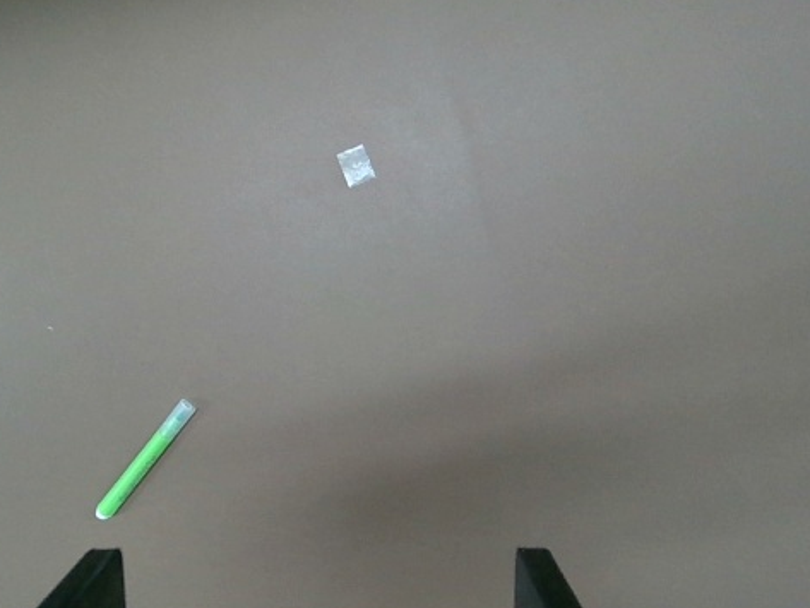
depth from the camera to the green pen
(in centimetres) Around 58 cm
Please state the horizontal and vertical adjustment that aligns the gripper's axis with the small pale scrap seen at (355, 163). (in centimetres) Right: 0 cm, up: 15 cm
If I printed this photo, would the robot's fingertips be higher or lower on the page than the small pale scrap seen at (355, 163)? Lower
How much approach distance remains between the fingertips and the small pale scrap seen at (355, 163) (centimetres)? Around 40 cm
